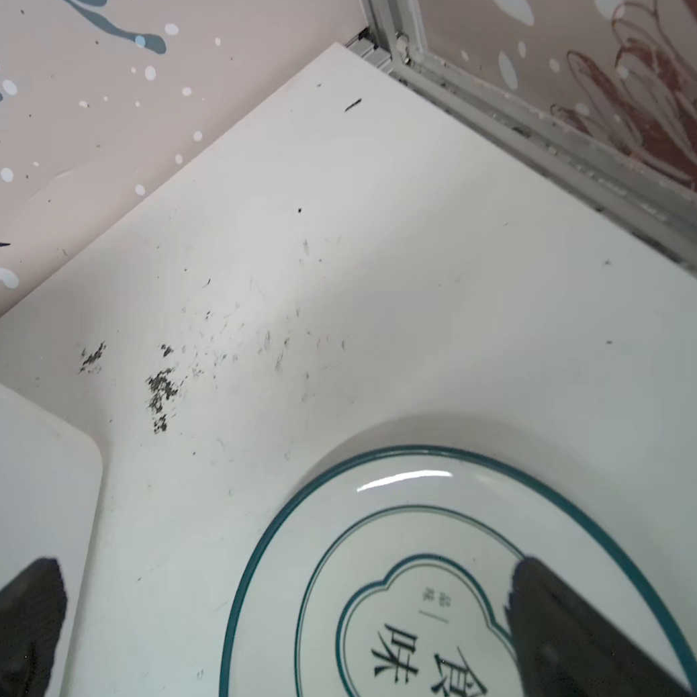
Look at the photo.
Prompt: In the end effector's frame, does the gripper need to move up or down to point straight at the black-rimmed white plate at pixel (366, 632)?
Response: down

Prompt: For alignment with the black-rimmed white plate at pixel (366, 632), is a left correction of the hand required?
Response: no

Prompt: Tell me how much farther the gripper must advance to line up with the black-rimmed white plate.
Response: 6.2 centimetres

